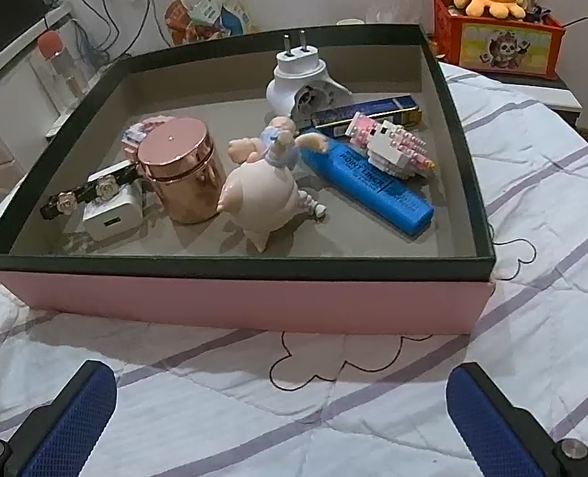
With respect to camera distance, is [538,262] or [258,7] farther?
[258,7]

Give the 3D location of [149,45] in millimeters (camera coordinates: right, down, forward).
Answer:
(-474, -651, 1151)

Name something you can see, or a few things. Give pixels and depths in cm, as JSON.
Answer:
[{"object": "canister", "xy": [183, 173], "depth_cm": 21.9}]

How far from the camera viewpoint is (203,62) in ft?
1.067

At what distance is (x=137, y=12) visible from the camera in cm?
104.7

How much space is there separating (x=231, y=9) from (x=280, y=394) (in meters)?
1.052

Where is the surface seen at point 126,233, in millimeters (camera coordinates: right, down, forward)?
(-115, -4, 257)

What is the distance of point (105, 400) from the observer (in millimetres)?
96

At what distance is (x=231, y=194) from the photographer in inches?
7.66

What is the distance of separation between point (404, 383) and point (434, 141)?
0.552ft

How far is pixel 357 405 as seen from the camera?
167mm

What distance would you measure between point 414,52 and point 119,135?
27.1 centimetres

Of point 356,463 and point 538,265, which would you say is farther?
point 538,265

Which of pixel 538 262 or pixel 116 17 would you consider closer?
pixel 538 262

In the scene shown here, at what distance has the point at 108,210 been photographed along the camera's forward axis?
241mm

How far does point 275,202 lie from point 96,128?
21.0 cm

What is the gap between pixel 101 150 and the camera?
1.040ft

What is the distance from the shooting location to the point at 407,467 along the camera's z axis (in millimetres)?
145
